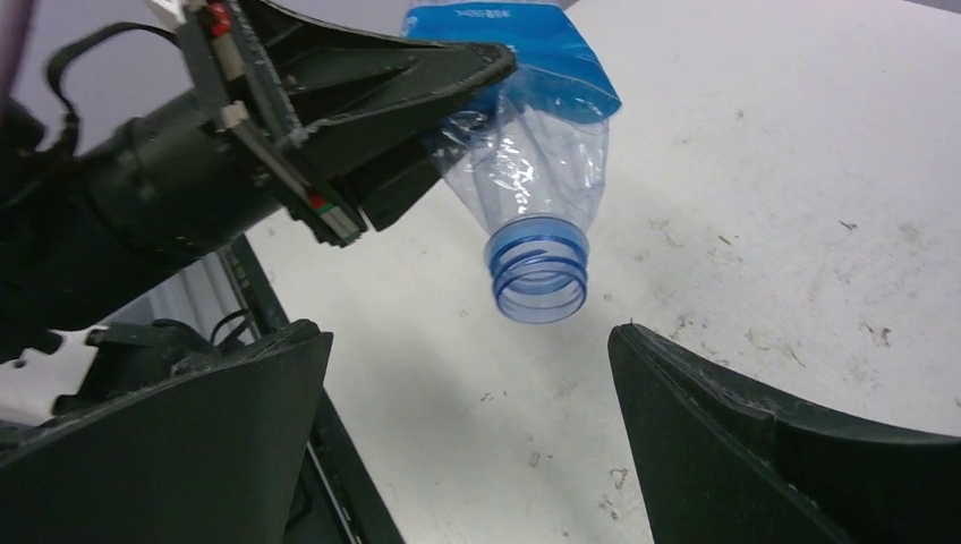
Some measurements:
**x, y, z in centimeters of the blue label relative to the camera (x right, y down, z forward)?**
(2.4, -10.5, 21.2)

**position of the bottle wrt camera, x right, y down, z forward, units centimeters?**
(1.5, -4.3, 17.4)

